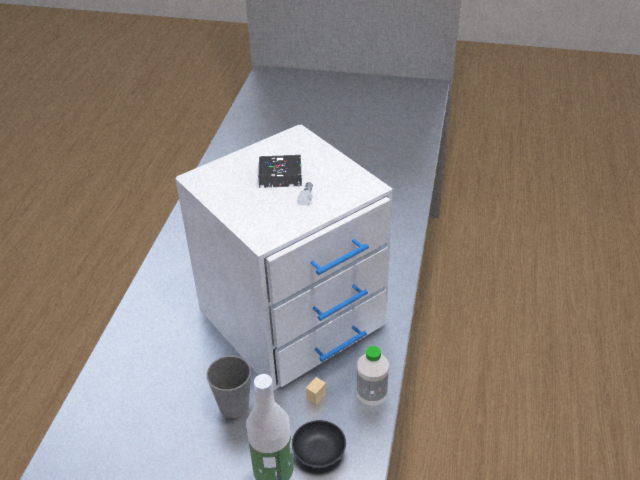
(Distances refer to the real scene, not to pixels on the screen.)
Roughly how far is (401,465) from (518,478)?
1.073ft

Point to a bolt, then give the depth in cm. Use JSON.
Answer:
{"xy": [306, 194], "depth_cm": 145.7}

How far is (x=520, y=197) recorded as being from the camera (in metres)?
3.086

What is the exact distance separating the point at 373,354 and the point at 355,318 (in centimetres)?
15.0

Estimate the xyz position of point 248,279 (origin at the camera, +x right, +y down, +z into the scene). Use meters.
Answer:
(-0.137, 0.076, 1.452)

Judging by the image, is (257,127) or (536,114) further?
(536,114)

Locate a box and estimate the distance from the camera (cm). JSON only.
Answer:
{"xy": [280, 171], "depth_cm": 151.0}

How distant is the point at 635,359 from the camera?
7.982ft

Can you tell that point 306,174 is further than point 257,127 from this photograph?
No

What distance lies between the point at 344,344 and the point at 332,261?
251mm

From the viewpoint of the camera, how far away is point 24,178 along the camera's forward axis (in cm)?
327.3

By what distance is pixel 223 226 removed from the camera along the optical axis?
1442mm

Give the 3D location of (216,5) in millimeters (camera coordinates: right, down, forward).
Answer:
(-596, -1351, 4360)

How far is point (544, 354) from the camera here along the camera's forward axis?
245.8 centimetres

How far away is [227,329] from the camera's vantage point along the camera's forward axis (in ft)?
5.548

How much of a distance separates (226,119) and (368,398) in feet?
3.952

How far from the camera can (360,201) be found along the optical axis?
1476mm

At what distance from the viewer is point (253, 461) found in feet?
4.493

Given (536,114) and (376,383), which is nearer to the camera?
(376,383)
